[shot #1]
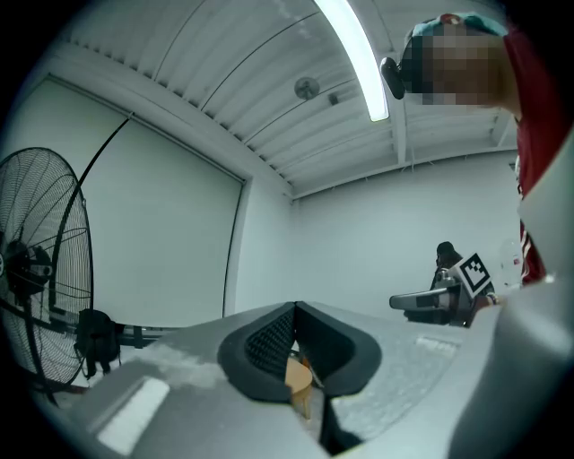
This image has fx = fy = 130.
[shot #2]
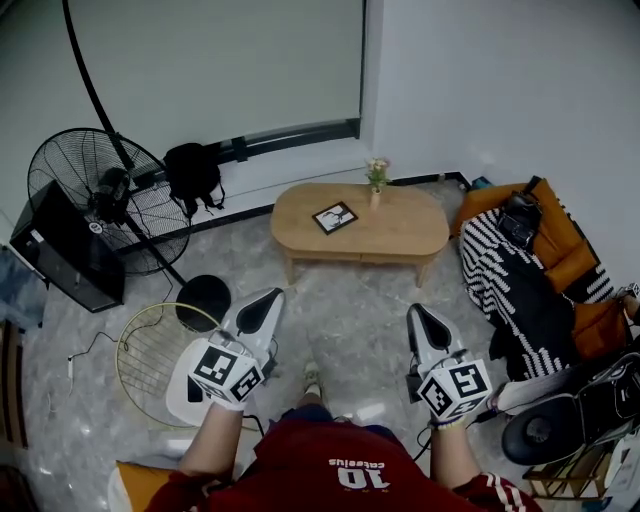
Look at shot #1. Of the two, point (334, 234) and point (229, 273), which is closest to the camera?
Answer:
point (229, 273)
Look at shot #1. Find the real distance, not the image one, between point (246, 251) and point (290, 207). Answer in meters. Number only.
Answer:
1.29
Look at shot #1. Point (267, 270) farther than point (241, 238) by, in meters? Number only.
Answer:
0.23
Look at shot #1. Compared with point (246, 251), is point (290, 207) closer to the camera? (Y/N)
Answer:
N
